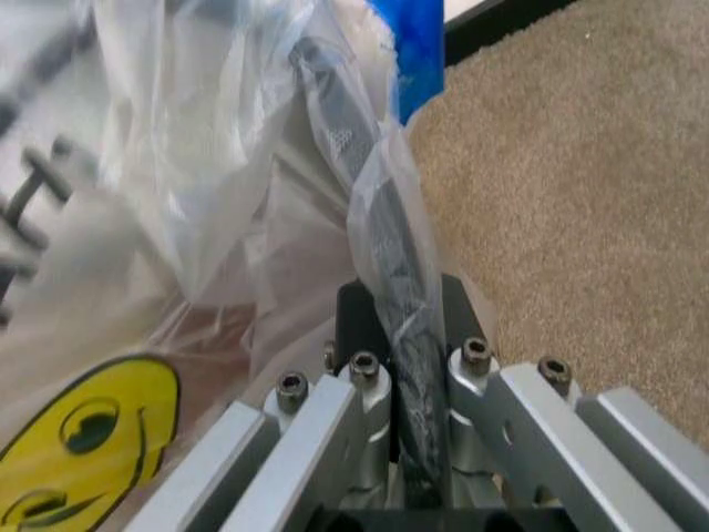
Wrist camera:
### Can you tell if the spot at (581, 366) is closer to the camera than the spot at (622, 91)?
yes

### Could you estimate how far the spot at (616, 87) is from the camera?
0.381 m

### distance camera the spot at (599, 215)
0.352 m

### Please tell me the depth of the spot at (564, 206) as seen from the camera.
0.368 m

